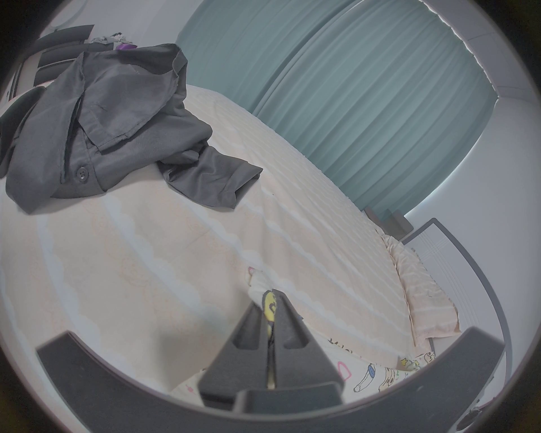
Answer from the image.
Question: Which is the more distant of the spot at pixel (232, 268) and the spot at pixel (283, 113)?
Answer: the spot at pixel (283, 113)

Question: Which is the more distant of the spot at pixel (312, 199) and the spot at pixel (379, 150)?
Answer: the spot at pixel (379, 150)

Question: Which is the more distant of the spot at pixel (283, 198) and the spot at pixel (153, 211)?
Answer: the spot at pixel (283, 198)

Question: So how far away from us is the spot at pixel (314, 328) in this picture? In cm, please. Roughly is fine. Say it as you would aloud.
Answer: fourteen centimetres

Question: In the actual world, the spot at pixel (232, 268) is how far from the spot at pixel (283, 198)? In cm, please. Roughly is fine. Say it as you would aloud.
Answer: twenty centimetres

Question: What is the distance between the spot at pixel (314, 328) and the spot at pixel (312, 199), measured point to point? In cm, please. Roughly is fine. Say it as you would aloud.
Answer: thirty-four centimetres

